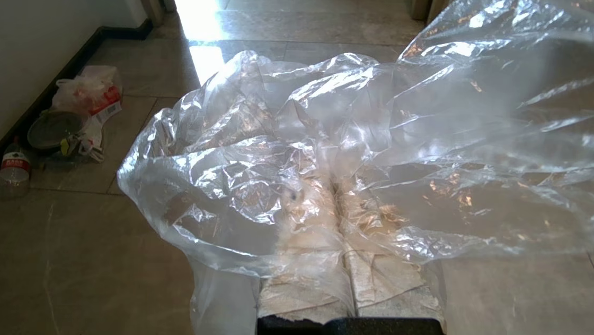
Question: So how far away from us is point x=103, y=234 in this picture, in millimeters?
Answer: 846 millimeters

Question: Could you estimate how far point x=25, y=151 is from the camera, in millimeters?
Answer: 978 millimeters

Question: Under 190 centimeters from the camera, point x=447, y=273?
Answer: yes

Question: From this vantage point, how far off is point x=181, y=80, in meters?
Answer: 1.244 meters

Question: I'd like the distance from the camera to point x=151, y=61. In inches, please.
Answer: 52.2 inches

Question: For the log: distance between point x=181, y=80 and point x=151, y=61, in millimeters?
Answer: 189 millimeters

